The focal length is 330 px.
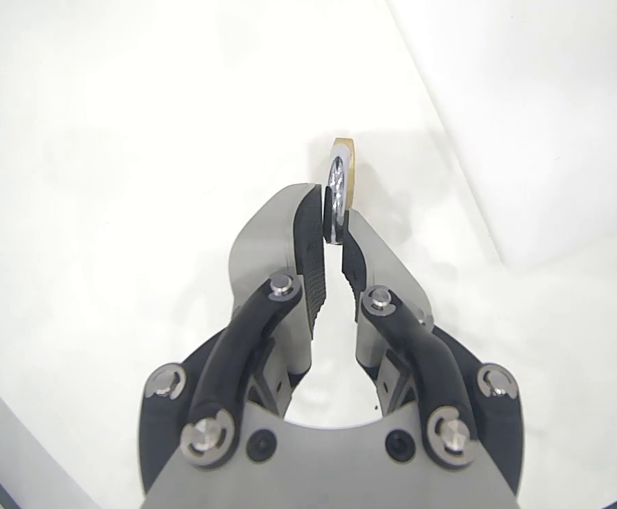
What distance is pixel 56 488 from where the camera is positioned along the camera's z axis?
1.383 meters

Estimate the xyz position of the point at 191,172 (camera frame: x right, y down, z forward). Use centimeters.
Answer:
(-6.2, -4.3, 17.6)

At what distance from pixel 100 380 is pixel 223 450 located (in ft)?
0.689

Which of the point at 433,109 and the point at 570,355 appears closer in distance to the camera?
the point at 433,109

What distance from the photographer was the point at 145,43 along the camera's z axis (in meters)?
0.159

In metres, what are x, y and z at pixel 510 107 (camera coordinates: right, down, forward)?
(0.093, -0.068, 0.138)

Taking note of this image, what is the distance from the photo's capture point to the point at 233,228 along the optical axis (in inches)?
7.14

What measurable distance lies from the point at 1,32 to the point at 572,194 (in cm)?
31.4

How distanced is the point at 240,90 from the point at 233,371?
0.137 meters

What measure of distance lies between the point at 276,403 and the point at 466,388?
1.86 inches

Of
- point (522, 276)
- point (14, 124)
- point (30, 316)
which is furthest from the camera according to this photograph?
point (30, 316)

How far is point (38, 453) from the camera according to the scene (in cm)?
134.1

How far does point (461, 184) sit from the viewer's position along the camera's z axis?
0.153 metres

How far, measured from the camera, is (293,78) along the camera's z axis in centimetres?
15.2

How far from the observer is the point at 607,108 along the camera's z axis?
12.9cm

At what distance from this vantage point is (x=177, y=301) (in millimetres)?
201

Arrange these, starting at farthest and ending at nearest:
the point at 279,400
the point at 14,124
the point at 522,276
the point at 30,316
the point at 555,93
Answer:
the point at 30,316, the point at 14,124, the point at 522,276, the point at 555,93, the point at 279,400

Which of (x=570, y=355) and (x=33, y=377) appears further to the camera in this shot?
(x=33, y=377)

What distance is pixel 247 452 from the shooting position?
6.5 centimetres

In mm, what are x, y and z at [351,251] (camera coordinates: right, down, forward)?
(14, -1, 109)

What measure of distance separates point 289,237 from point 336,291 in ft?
0.322

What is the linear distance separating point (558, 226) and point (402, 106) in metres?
0.098

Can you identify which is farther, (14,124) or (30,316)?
(30,316)
